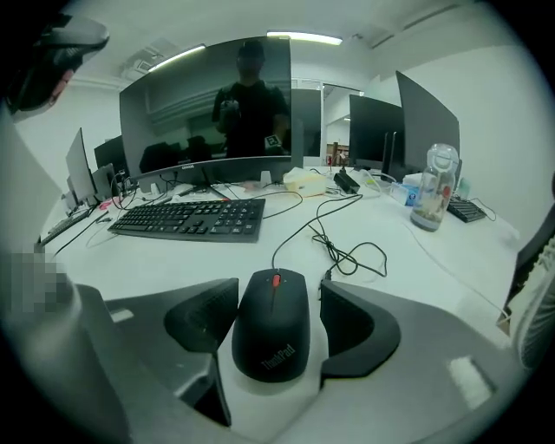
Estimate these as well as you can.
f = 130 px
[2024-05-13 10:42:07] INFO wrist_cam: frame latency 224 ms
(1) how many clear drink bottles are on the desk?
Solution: just one
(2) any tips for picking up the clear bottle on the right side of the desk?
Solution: Grip it gently around the body and keep it upright, since it may have liquid in it.
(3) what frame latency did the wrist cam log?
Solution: The wrist cam logged a frame latency of 224 ms.
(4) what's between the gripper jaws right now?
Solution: a black ThinkPad mouse
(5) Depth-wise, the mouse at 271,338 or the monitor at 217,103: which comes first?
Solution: The mouse, I think.
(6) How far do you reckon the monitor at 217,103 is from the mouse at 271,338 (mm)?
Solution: Roughly 446 mm.
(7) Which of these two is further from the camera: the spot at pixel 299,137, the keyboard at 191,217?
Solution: It's the spot at pixel 299,137.
